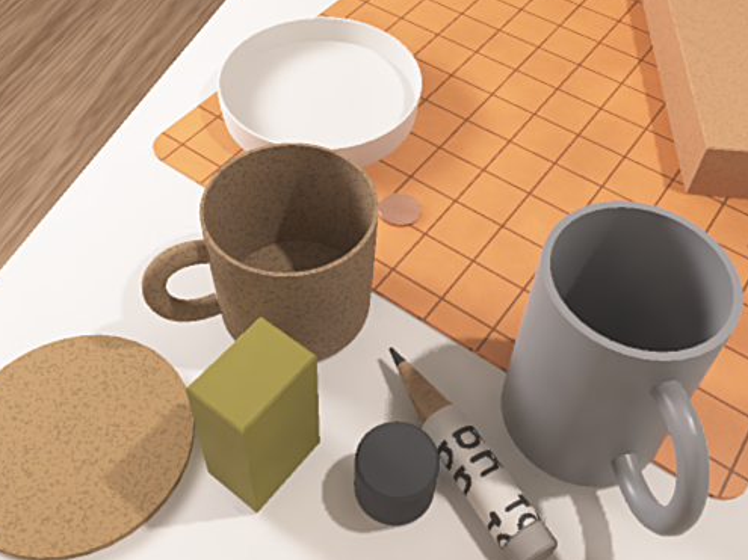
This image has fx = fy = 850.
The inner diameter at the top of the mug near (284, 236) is 7 centimeters.
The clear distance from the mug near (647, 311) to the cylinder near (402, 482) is 4 centimeters.
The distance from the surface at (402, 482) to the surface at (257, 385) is 7 centimeters.
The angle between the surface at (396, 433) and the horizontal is 0°.
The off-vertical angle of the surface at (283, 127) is 90°.
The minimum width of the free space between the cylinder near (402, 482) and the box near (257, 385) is 2 centimeters.
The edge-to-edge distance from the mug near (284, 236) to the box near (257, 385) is 2 centimeters.
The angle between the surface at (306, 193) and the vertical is 1°.
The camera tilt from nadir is 37°.
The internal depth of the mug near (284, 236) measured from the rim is 6 centimeters.
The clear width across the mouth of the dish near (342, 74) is 11 centimeters.
